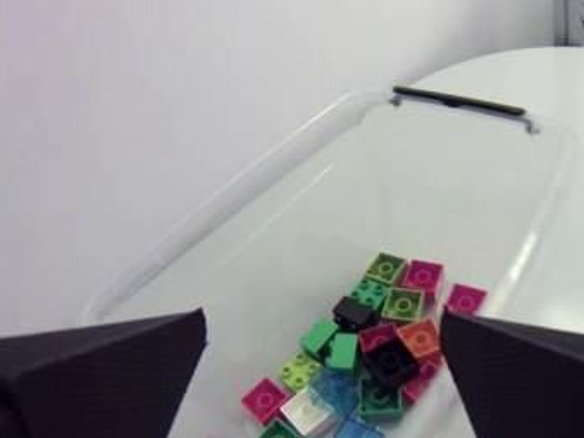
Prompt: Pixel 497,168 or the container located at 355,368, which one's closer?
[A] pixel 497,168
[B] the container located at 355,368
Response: A

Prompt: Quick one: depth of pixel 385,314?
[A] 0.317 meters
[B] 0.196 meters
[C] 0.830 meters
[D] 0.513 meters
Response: A

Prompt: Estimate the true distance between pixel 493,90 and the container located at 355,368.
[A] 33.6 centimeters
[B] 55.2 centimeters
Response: B

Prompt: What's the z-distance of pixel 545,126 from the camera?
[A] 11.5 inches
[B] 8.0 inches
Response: B

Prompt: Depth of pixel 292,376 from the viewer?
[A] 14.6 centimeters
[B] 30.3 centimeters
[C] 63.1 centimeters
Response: B

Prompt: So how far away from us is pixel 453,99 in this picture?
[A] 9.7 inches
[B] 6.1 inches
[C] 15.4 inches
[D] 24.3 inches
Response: A

